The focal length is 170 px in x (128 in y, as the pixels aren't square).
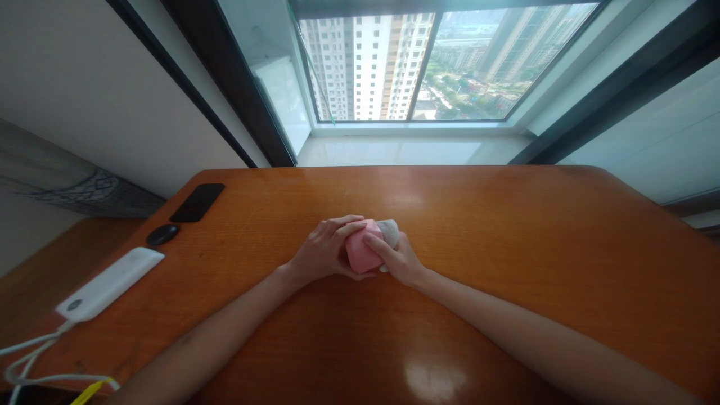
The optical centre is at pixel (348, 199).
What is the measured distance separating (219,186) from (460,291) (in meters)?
0.661

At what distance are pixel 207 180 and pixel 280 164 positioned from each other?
0.245m

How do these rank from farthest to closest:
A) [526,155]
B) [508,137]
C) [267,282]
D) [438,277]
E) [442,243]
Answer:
[508,137] > [526,155] > [442,243] > [267,282] > [438,277]

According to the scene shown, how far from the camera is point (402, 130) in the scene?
190.6cm

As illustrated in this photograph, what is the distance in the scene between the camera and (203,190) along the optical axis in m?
0.521

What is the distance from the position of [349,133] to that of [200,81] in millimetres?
1670

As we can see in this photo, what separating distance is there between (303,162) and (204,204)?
1900mm

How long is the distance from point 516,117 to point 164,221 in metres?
2.649

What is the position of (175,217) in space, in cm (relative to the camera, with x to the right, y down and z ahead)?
(-45.4, 6.1, 45.5)

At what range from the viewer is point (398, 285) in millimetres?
302

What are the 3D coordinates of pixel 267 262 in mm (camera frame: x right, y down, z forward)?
(-164, 165, 351)

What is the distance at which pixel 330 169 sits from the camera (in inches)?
21.87

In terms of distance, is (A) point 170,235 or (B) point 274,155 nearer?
(A) point 170,235

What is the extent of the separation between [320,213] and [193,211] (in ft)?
1.148

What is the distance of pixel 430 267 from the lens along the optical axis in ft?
1.039

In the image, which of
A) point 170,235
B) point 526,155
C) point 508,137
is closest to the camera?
point 170,235

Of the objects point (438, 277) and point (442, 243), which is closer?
point (438, 277)

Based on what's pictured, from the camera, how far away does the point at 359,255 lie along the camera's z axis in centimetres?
25.0

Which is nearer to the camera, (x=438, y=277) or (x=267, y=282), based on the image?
(x=438, y=277)

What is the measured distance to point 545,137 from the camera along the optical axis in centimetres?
56.8

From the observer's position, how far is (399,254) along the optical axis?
243 mm

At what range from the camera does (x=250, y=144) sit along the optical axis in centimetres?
54.8

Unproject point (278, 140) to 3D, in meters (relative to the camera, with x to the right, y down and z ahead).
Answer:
(-0.235, -0.261, 0.578)
